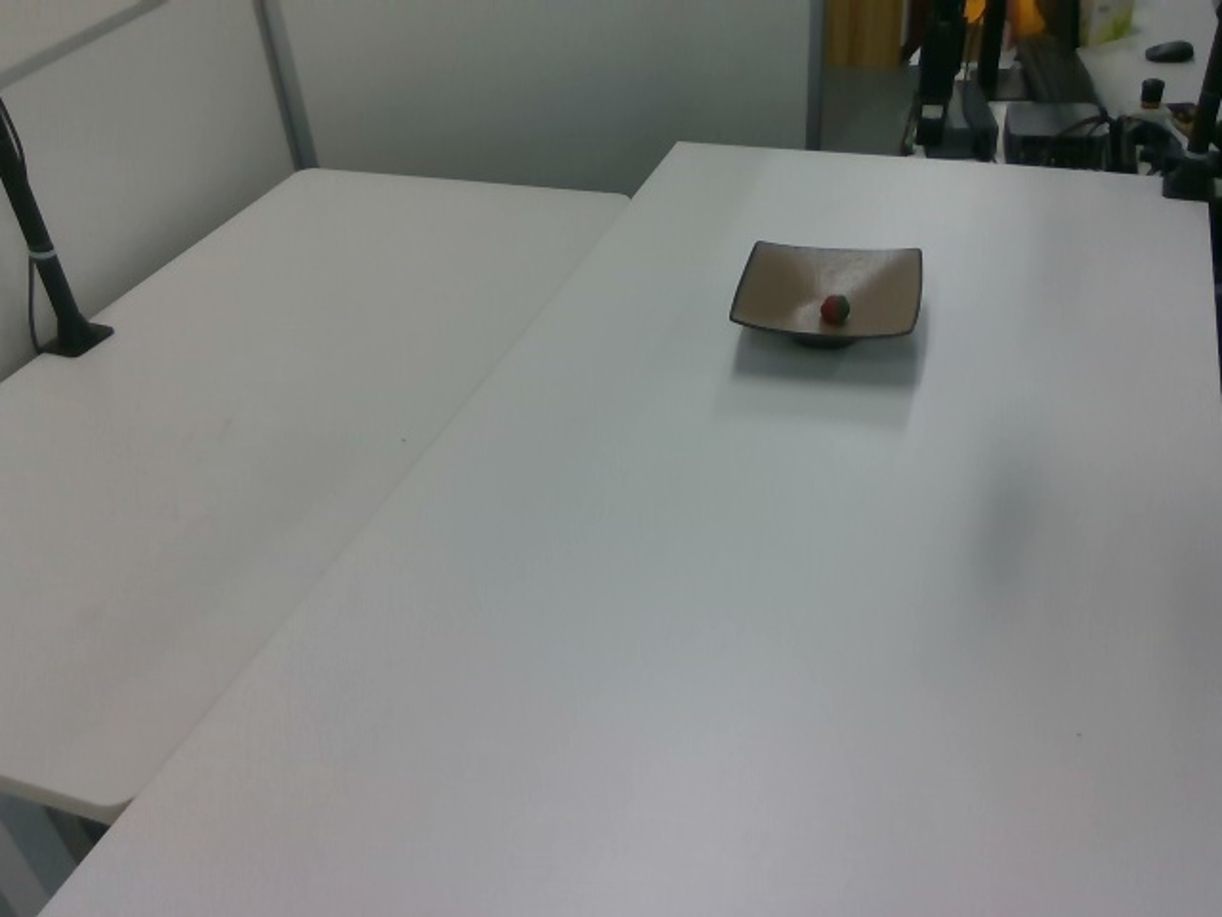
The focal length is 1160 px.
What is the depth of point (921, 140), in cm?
99.6
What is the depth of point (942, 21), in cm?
95.9
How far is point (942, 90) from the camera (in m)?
0.954
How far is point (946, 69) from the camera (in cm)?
94.4
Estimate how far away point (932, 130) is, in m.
0.988
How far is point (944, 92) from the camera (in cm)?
95.2
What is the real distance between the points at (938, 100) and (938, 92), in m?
0.006
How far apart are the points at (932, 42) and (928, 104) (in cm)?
5.3
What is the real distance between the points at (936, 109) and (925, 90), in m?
0.029
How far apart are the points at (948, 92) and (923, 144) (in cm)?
5.9
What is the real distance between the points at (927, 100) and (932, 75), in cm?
3.4
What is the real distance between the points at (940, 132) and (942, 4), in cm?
10.2
